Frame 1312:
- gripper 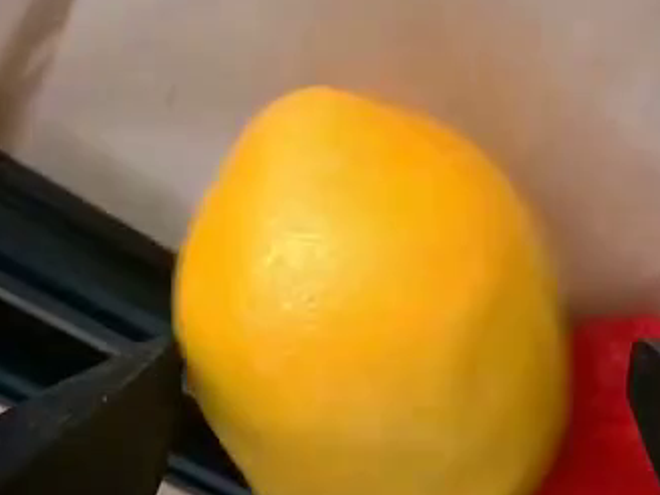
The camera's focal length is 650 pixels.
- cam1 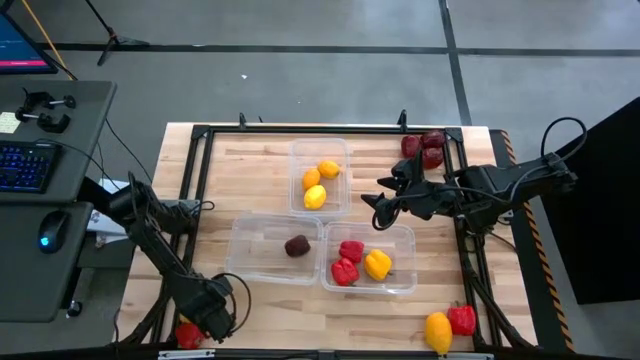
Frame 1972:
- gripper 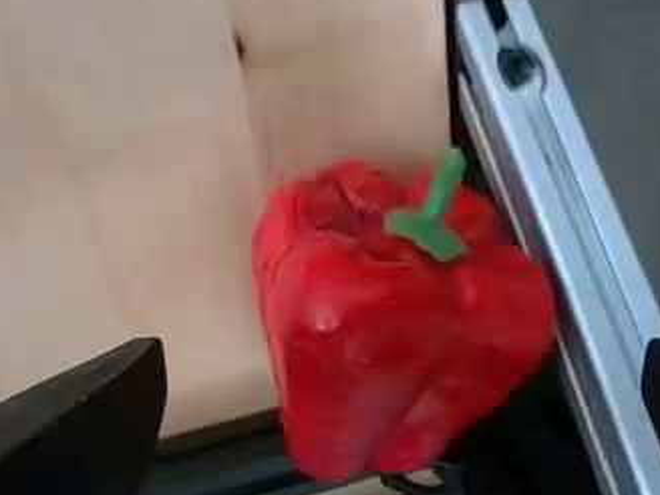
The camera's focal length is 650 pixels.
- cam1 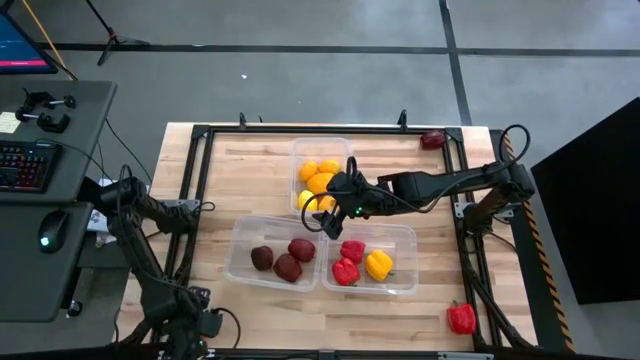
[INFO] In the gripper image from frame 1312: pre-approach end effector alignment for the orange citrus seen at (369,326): 0.8 centimeters to the left / 1.2 centimeters up
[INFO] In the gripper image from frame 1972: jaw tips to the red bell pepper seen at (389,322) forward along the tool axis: 3.3 centimeters
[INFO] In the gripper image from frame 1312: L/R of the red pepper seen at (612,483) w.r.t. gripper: right
